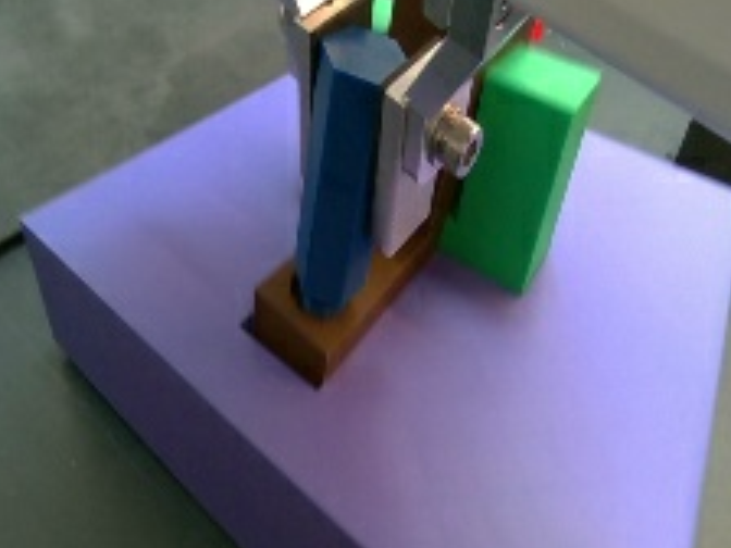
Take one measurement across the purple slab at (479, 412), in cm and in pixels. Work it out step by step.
Actual size: about 23.4 cm
Opposite edges: (63, 348), (705, 448)
Apparent size = sqrt((705 - 63)^2 + (448 - 348)^2) = 650 px
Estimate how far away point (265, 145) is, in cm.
24.6
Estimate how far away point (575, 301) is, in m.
0.19
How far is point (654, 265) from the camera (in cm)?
20.2
